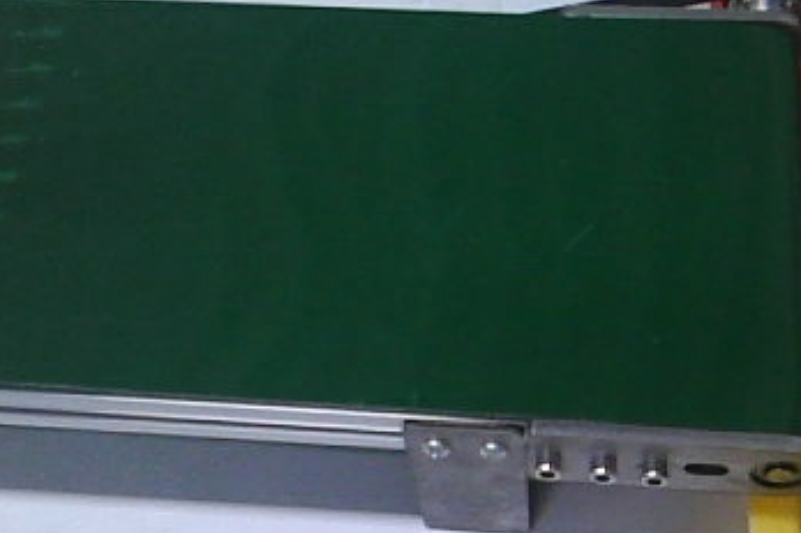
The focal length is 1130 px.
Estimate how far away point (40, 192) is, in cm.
34.6
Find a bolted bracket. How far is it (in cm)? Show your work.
Position in the image: (467, 464)
Edge pixels: (416, 477), (525, 477)
Size in the image = 525 - 416 = 109 px
Actual size ≈ 3.2 cm
Depth = focal length * actual size / size in the image = 1130 * 3.2 / 109 = 33.2 cm
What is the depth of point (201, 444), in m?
0.383
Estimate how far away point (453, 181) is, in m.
0.344
